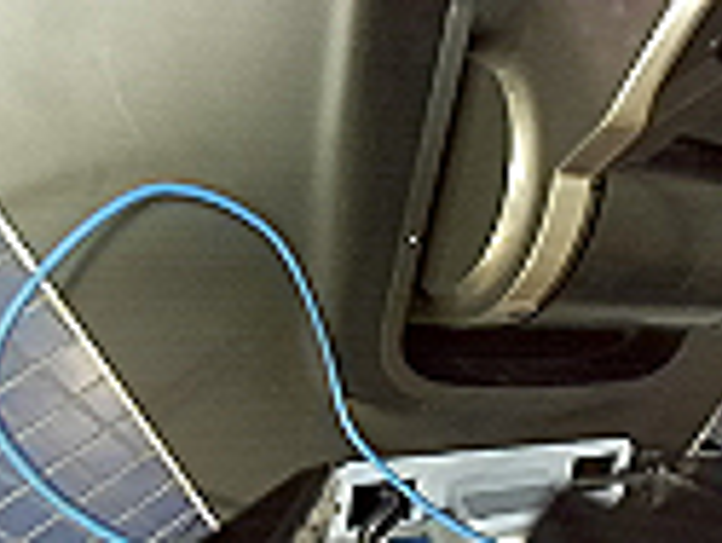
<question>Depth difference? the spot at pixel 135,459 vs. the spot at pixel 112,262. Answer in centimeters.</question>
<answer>38.5 centimeters</answer>
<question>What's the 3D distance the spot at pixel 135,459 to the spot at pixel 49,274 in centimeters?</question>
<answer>46.5 centimeters</answer>
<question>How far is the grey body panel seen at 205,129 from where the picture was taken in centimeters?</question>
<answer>21.6 centimeters</answer>
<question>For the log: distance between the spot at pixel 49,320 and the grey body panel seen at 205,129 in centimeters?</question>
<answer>39.9 centimeters</answer>
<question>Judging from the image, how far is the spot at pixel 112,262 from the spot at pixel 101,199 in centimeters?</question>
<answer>2.5 centimeters</answer>
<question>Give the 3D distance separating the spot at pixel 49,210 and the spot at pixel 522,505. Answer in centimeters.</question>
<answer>28.0 centimeters</answer>
